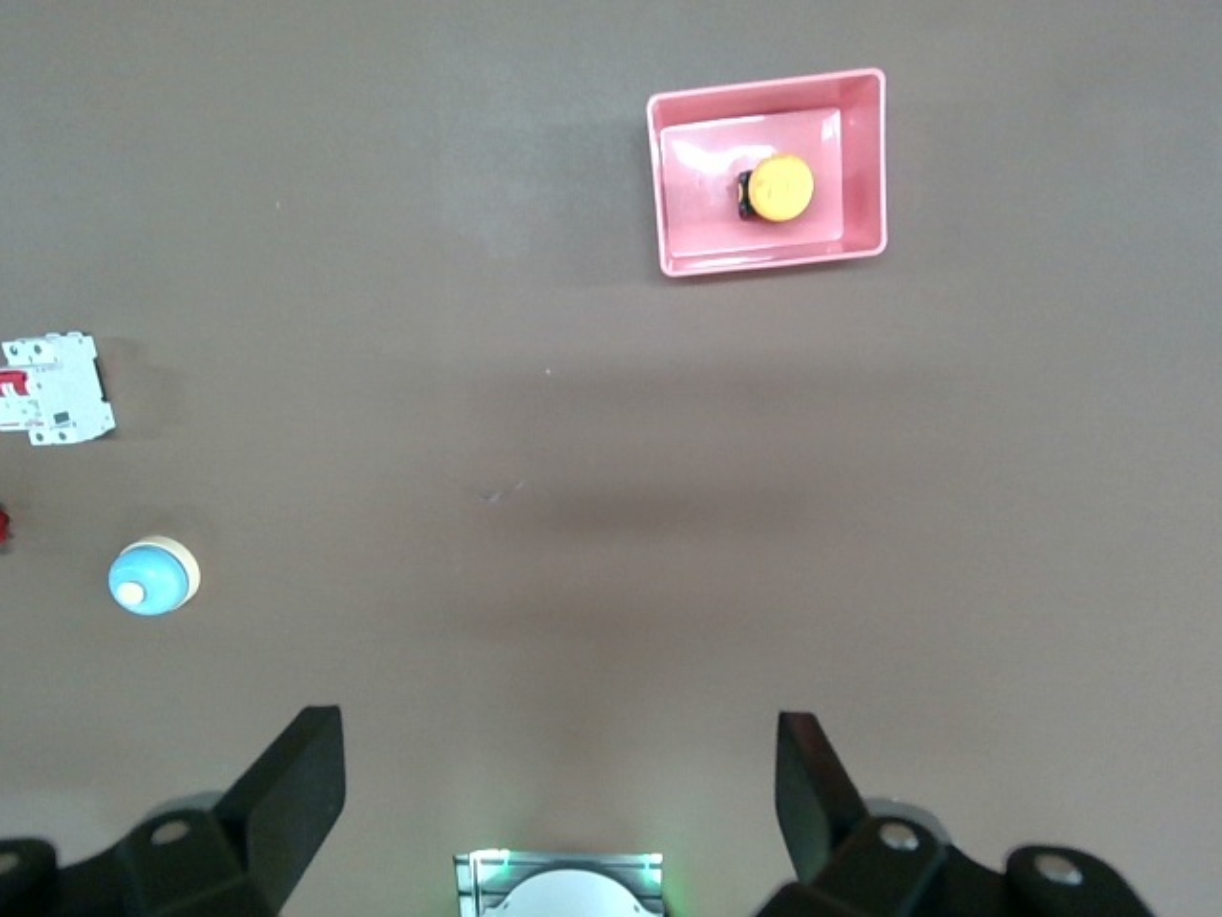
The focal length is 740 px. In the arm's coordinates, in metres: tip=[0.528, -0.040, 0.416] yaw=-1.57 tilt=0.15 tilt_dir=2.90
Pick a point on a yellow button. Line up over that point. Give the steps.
Yellow button: pixel (783, 182)
Spot straight below the gripper: (614, 398)
Gap right in the picture ≈ 0.107 m
Gap up in the picture ≈ 0.148 m
Picture right, in the arm's axes = (cos(yaw), sin(yaw)) = (cos(-1.57), sin(-1.57)) = (0.001, -1.000)
Picture up, in the arm's axes = (-sin(yaw), cos(yaw)) = (1.000, 0.001)
Move = gap right × picture right + gap up × picture up = 0.107 × (0.001, -1.000) + 0.148 × (1.000, 0.001) = (0.148, -0.107) m
Target = tip + move = (0.528, -0.040) + (0.148, -0.107) = (0.676, -0.147) m
Distance to move = √(0.148² + (-0.107)²) = 0.183 m
Lined up before the move (within 0.02 m)? 0.183 ≥ 0.02, so no
